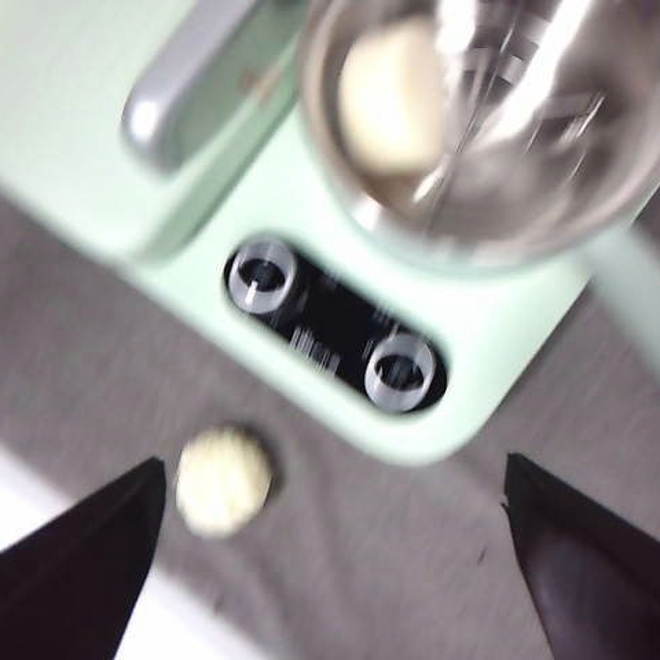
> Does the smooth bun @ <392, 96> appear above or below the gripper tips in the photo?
Above
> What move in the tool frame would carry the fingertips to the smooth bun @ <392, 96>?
Right 0.024 m, then up 0.068 m, then forward 0.175 m
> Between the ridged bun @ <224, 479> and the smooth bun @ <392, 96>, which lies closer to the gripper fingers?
The smooth bun
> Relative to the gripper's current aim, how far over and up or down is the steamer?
Right 0.075 m, then up 0.024 m
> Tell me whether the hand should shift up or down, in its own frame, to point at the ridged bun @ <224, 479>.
Down
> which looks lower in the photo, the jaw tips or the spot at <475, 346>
The jaw tips
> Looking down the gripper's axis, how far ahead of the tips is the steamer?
0.166 m
